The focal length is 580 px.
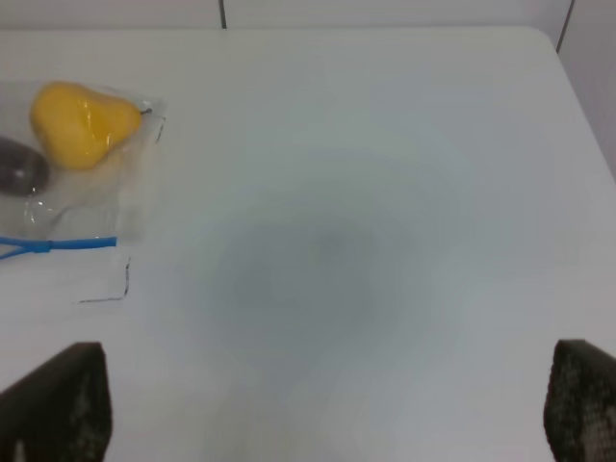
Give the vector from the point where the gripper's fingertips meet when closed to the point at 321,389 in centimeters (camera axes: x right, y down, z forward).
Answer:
(0.6, 7.1, 26.4)

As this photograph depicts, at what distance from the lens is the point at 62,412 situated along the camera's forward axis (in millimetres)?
100

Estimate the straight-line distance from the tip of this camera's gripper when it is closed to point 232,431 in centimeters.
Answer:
26.9

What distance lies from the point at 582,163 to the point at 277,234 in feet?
0.909

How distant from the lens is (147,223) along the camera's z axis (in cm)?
49.6

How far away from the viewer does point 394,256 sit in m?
0.456

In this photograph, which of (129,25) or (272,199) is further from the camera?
(129,25)

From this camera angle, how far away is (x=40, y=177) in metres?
0.525

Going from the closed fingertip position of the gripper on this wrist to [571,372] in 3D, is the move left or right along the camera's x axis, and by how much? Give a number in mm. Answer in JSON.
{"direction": "right", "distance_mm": 45}

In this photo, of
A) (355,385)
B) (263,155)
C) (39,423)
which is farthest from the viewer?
(263,155)

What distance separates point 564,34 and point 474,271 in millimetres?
396

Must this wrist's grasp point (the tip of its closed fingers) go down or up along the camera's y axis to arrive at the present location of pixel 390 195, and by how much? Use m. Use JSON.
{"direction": "up", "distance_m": 0.064}

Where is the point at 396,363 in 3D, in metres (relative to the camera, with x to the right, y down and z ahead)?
(0.061, 0.087, 0.393)

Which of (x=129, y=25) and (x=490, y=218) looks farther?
(x=129, y=25)

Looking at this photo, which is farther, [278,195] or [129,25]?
[129,25]

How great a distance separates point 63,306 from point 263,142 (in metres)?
0.232

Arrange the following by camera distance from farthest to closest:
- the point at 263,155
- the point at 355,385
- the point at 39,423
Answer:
the point at 263,155 → the point at 355,385 → the point at 39,423

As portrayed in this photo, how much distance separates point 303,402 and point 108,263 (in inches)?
7.96

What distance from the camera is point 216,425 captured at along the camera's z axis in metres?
0.370

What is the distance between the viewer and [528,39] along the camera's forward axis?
0.655m

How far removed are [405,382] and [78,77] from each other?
49.7 cm

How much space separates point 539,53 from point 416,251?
0.323 meters

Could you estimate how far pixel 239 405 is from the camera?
1.242 feet

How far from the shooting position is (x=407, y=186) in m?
0.507

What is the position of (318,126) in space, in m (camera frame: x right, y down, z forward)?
(0.012, -0.106, 0.570)

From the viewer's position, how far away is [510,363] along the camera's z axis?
0.389 metres

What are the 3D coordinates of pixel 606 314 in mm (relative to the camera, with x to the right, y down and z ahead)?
(211, 56, 412)
